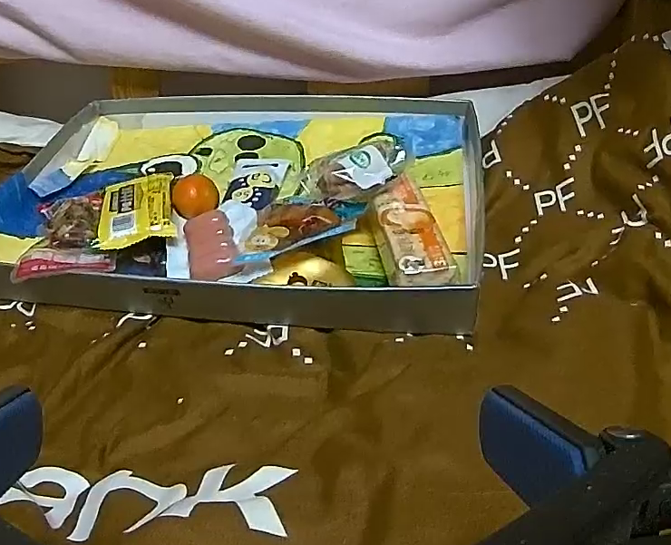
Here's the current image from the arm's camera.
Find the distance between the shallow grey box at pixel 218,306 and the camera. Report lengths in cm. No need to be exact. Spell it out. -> Forty centimetres.
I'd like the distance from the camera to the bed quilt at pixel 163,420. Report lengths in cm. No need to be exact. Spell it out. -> Thirty-four centimetres.
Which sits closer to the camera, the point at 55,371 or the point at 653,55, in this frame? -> The point at 55,371.
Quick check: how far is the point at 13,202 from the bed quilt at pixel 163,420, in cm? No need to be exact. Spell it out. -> Twenty-five centimetres.
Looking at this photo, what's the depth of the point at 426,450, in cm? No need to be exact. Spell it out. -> Twenty-eight centimetres.
